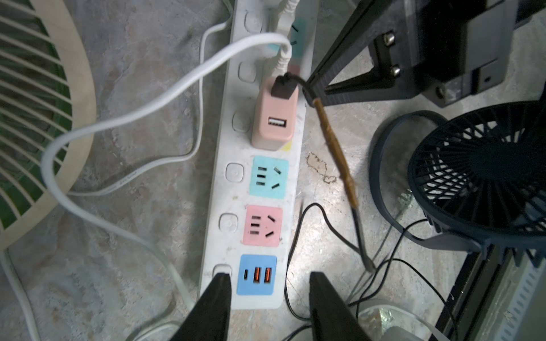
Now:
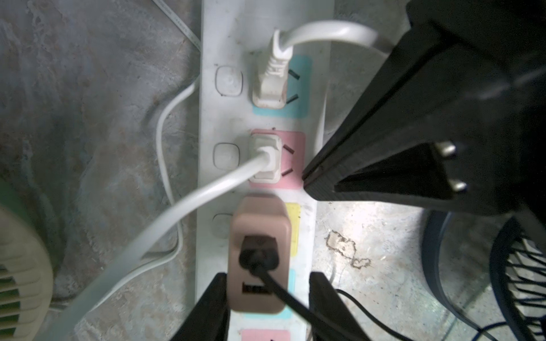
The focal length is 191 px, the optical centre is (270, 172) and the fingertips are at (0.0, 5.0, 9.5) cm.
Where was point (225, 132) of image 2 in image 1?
[248, 56]
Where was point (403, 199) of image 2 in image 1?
[367, 94]
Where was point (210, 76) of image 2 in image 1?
[241, 16]
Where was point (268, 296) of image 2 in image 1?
[284, 128]
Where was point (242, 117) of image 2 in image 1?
[261, 48]
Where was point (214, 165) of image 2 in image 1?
[238, 77]
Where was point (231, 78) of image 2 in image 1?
[256, 20]
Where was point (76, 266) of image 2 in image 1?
[96, 159]
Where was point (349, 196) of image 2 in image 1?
[334, 99]
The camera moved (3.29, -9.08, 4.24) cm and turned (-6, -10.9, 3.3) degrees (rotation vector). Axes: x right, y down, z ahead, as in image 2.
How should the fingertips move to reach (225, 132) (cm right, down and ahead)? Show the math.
Same point in image 1: (248, 56)
Lens distortion: small, but non-square pixels can throw off triangulation
Depth: about 11.7 cm
Right of the camera: about -2.7 cm
Down from the camera: about -2.3 cm
Offset = (right, down, depth) - fingertips = (-2.7, -2.3, 11.7) - (0.0, 5.0, 9.5) = (-2.7, -7.3, 2.2) cm
If I closed now, would that point be between the fingertips? no
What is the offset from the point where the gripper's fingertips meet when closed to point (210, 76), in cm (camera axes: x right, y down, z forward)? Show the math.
Same point in image 1: (241, 16)
Lens distortion: small, but non-square pixels can throw off triangulation
Depth: about 11.3 cm
Right of the camera: about -3.5 cm
Down from the camera: about -5.3 cm
Offset = (right, down, depth) - fingertips = (-3.5, -5.3, 11.3) - (0.0, 5.0, 9.5) = (-3.5, -10.3, 1.8) cm
If I closed now, would that point be between the fingertips? no
